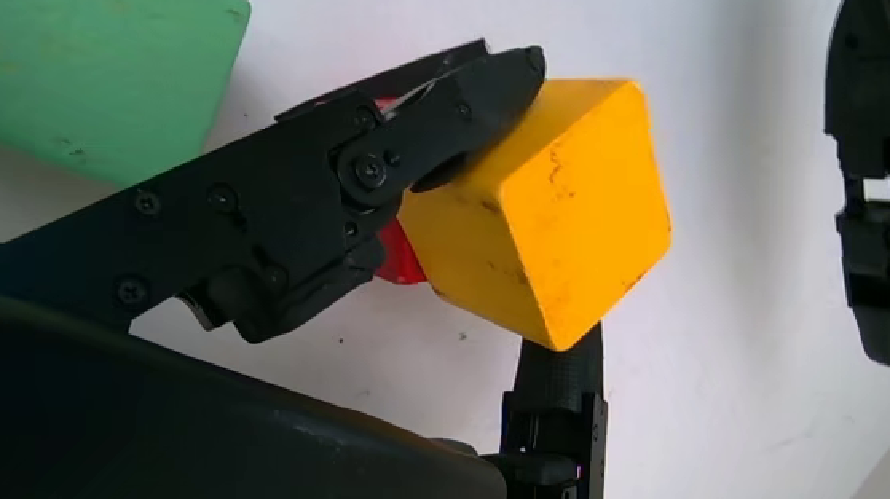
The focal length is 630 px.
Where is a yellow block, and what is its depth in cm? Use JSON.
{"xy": [555, 223], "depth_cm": 12.7}
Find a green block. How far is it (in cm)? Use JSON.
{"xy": [86, 48], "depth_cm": 11.3}
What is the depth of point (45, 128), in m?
0.113
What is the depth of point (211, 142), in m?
0.178
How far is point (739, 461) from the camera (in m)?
0.465
